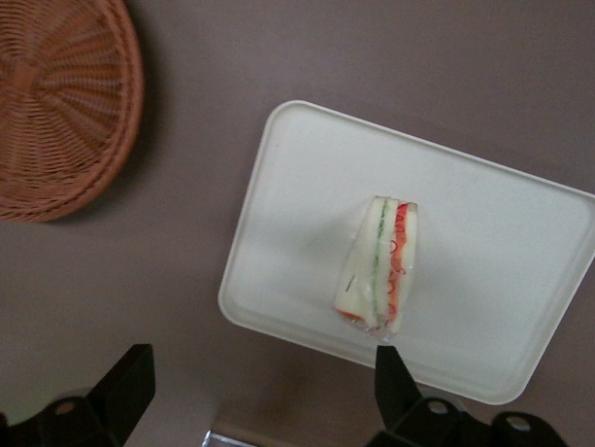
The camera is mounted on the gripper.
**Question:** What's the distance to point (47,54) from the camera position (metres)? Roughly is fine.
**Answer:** The depth is 0.39 metres.

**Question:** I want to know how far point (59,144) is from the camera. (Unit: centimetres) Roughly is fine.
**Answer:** Its depth is about 41 centimetres.

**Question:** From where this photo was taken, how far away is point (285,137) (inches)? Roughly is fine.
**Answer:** Roughly 16 inches from the viewpoint.

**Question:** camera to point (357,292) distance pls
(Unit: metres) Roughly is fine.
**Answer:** Maybe 0.40 metres.

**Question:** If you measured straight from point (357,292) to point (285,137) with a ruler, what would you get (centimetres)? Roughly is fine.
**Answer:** That's roughly 18 centimetres.

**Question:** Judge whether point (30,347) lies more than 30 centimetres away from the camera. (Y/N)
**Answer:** Y

